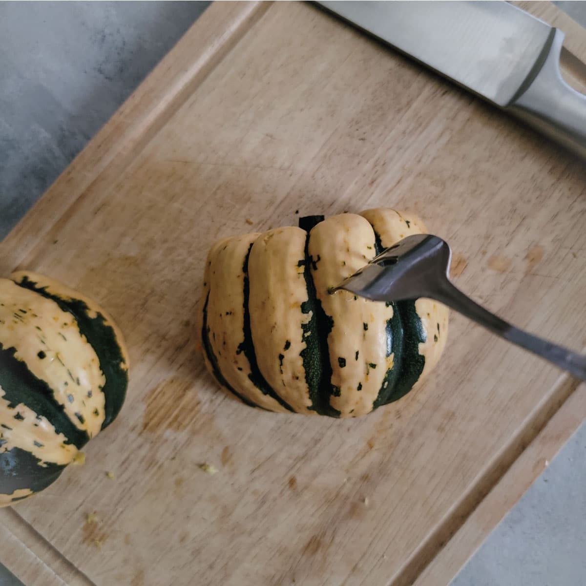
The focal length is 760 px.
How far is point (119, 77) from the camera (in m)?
0.468
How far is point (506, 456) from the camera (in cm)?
40.2
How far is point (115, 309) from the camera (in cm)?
40.7
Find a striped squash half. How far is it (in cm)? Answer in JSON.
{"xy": [312, 323], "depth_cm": 32.9}
